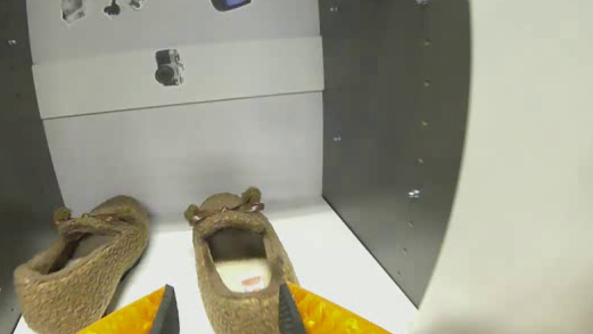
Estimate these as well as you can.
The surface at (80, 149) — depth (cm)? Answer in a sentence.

The depth of the surface at (80, 149) is 38.5 centimetres.

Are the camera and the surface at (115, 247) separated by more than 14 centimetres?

yep

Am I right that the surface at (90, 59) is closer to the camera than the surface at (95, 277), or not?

nope

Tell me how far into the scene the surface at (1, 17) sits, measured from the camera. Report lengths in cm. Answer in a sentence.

From where the picture was taken, the surface at (1, 17) is about 24.9 centimetres away.

